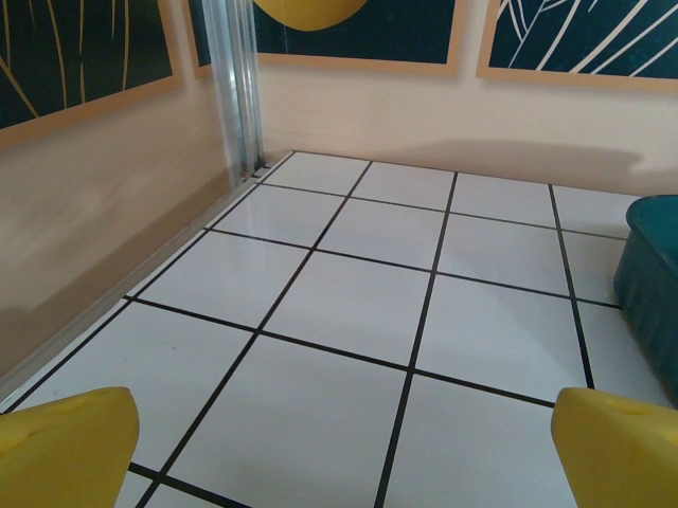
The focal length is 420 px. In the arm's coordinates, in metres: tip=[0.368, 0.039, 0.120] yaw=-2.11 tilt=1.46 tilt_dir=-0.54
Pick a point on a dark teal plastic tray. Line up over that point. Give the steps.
Dark teal plastic tray: pixel (646, 279)
Spot straight below the gripper: below the picture
Offset right in the picture ≈ 0.186 m
Offset up in the picture ≈ 0.144 m
Picture right, in the arm's axes = (cos(yaw), sin(yaw)) = (cos(-2.11), sin(-2.11)) = (-0.513, -0.858)
Picture up, in the arm's axes = (-sin(yaw), cos(yaw)) = (0.858, -0.513)
Move = offset right · picture right + offset up · picture up = 0.186 · (-0.513, -0.858) + 0.144 · (0.858, -0.513) = (0.028, -0.233) m
Goal = tip + move = (0.368, 0.039) + (0.028, -0.233) = (0.396, -0.194) m
Length of the move = √(0.028² + (-0.233)²) = 0.235 m
Lined up before the move (within 0.02 m)? 0.235 ≥ 0.02, so no
